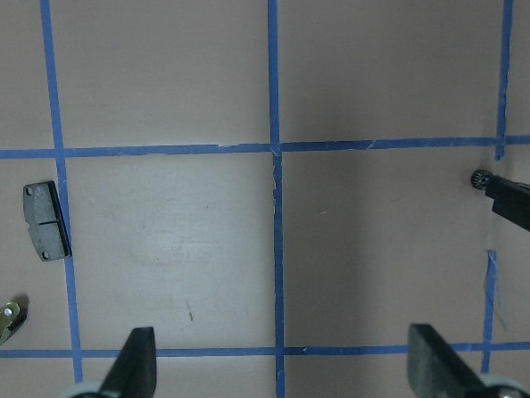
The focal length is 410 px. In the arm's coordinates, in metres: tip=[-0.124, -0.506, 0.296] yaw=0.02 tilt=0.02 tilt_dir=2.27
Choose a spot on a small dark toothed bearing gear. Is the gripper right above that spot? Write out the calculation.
Small dark toothed bearing gear: pixel (479, 178)
Going straight down, the gripper lands at: (263, 210)
Gap right in the picture: about 0.234 m
Gap up in the picture: about 0.030 m
Picture right, in the arm's axes = (cos(yaw), sin(yaw)) = (cos(0.02), sin(0.02)) = (1.000, 0.020)
Picture up, in the arm's axes = (-sin(yaw), cos(yaw)) = (-0.020, 1.000)
Move = gap right * picture right + gap up * picture up = 0.234 * (1.000, 0.020) + 0.030 * (-0.020, 1.000) = (0.233, 0.035) m
Target = tip + move = (-0.124, -0.506) + (0.233, 0.035) = (0.109, -0.471) m
Length of the move = sqrt(0.233^2 + 0.035^2) = 0.236 m
Lined up (within 0.02 m)? 0.236 >= 0.02, so no
